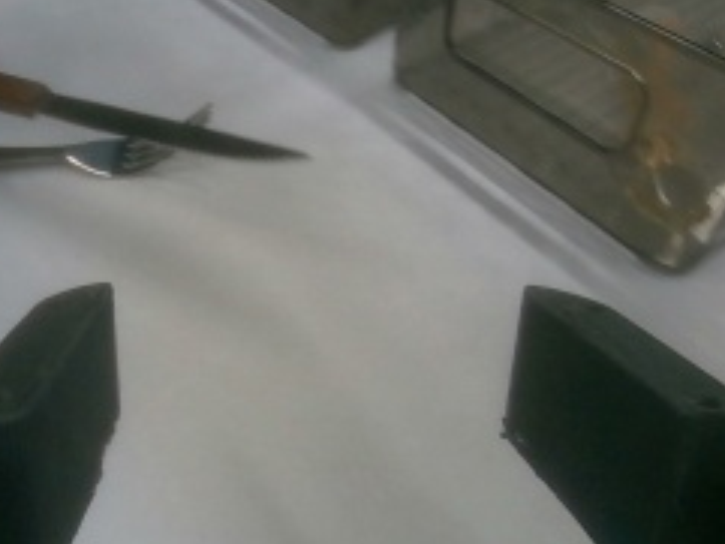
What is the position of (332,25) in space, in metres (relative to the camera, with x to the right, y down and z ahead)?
(-0.015, -0.119, 0.318)

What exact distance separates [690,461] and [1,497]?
2.80 inches

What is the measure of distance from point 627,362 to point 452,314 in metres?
0.146

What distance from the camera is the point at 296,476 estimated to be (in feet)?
0.617

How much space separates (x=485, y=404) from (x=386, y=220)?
0.081 metres

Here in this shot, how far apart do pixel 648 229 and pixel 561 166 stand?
0.122 ft

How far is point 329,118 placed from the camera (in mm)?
291

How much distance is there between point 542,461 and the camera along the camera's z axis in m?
0.097

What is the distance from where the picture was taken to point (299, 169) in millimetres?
270

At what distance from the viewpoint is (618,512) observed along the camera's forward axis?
8.3 centimetres

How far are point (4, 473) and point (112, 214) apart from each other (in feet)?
0.667

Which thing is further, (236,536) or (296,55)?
(296,55)

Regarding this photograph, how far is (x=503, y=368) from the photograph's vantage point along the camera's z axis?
0.216m

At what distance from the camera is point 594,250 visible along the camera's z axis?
0.249 m

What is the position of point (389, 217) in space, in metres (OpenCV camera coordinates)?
(0.009, -0.021, 0.255)

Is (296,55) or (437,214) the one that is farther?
(296,55)

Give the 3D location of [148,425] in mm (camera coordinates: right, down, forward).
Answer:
(-66, 48, 194)

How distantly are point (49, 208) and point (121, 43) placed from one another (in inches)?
4.69

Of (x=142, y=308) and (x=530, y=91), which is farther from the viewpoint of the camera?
(x=530, y=91)

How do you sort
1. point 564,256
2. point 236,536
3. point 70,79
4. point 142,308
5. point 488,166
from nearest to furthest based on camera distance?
point 236,536 → point 142,308 → point 564,256 → point 488,166 → point 70,79

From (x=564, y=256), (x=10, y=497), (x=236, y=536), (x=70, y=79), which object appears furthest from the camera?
(x=70, y=79)

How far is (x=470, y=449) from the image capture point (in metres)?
0.198

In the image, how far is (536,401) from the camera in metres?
0.098
